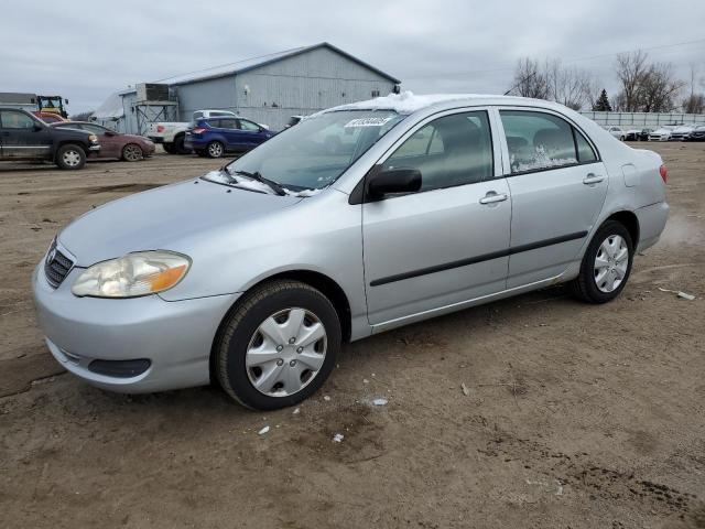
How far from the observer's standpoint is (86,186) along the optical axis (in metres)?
11.8

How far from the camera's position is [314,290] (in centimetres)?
304

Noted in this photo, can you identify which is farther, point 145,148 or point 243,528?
point 145,148

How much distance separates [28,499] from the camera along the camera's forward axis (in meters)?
2.41

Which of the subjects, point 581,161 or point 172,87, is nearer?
point 581,161

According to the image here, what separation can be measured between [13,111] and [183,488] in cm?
1451

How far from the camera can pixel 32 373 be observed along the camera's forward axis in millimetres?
3504

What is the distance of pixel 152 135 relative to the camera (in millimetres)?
23125

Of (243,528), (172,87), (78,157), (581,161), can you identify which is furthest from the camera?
(172,87)

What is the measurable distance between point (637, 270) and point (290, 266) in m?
4.21

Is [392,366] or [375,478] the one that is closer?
[375,478]

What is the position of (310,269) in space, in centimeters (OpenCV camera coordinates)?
(-22, 3, 299)

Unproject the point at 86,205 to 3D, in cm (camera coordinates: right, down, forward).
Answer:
(-438, -97, 955)

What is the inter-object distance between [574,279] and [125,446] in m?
3.41

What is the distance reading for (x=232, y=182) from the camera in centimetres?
369

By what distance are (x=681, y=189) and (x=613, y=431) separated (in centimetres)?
1093

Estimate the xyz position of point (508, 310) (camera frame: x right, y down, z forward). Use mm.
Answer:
(1240, 364, 4613)

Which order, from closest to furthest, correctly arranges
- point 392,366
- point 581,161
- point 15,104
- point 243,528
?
point 243,528 < point 392,366 < point 581,161 < point 15,104

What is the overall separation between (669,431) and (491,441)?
910 mm

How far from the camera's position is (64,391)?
10.8 ft

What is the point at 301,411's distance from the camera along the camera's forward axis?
3.10 meters

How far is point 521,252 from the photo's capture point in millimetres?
3928

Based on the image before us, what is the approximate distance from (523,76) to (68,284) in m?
73.3
